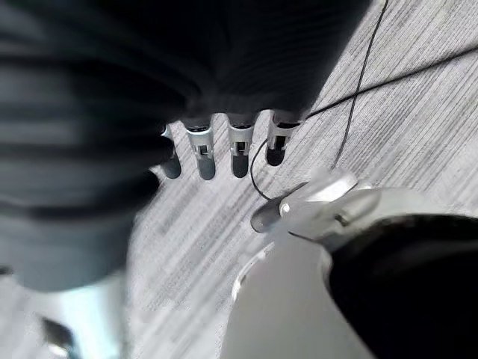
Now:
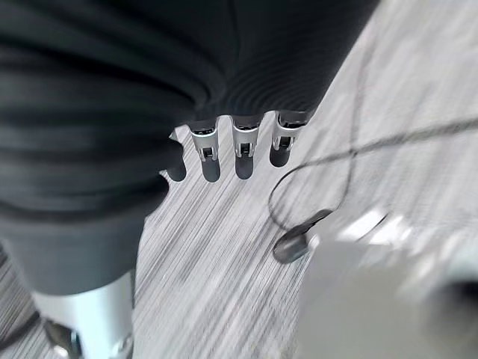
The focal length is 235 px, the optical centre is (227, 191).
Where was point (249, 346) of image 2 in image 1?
[217, 296]
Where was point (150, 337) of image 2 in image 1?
[133, 277]
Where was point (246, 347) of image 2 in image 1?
[214, 296]
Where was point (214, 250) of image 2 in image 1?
[194, 210]
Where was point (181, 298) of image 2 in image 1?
[162, 248]
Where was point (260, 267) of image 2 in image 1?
[236, 230]
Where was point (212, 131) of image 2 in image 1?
on the gripper
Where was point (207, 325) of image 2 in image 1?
[182, 274]
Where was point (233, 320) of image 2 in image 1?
[205, 272]
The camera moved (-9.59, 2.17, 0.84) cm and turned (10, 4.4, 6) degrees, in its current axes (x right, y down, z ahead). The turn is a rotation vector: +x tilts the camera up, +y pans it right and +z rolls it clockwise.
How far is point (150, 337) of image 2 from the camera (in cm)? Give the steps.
Same point in image 1: (133, 277)
Lens distortion: small
Corrected for the turn = (133, 277) rotated by (-10, -4.4, -6) degrees = (115, 343)
Disparity in x = 115 - 150 = -35 px
Pixels from centre = 115 - 227 = -112 px
Depth = (focal length × move right - pixels from centre × move ahead) / disparity = (235 × (-9.59) - (-112) × 0.84) / (-35) = (-2253.65 - (-94.08)) / (-35) = -2159.57 / (-35) = 61.7 cm
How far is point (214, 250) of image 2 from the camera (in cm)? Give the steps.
Same point in image 1: (194, 210)
Lens distortion: small
Corrected for the turn = (194, 210) rotated by (-10, -4.4, -6) degrees = (178, 257)
Disparity in x = 178 - 214 = -36 px
Pixels from centre = 178 - 227 = -49 px
Depth = (focal length × move right - pixels from centre × move ahead) / disparity = (235 × (-9.59) - (-49) × 0.84) / (-36) = (-2253.65 - (-41.16)) / (-36) = -2212.49 / (-36) = 61.5 cm
